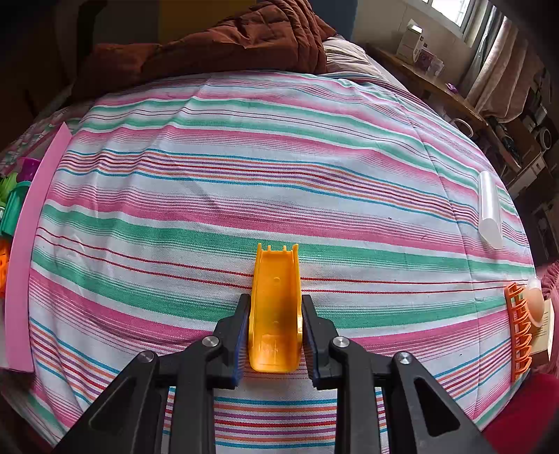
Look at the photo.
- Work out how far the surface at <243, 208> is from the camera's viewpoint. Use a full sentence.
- The distance from the camera to the surface at <243, 208> comes out to 15.0 cm.
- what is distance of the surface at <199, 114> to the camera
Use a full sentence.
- The depth at the surface at <199, 114> is 19.7 cm.
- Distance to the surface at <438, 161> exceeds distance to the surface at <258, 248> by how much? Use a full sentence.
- Compared with the surface at <258, 248>, the surface at <438, 161> is farther from the lens by 10.3 cm.
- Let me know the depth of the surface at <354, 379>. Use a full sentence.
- By my estimate, the surface at <354, 379> is 5.6 cm from the camera.
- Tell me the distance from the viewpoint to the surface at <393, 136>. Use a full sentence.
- The surface at <393, 136> sits 22.5 cm from the camera.
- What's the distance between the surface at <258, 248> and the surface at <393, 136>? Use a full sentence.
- Measured point to point, the surface at <258, 248> and the surface at <393, 136> are 24.4 cm apart.
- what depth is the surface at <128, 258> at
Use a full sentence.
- The distance from the camera to the surface at <128, 258> is 12.2 cm.
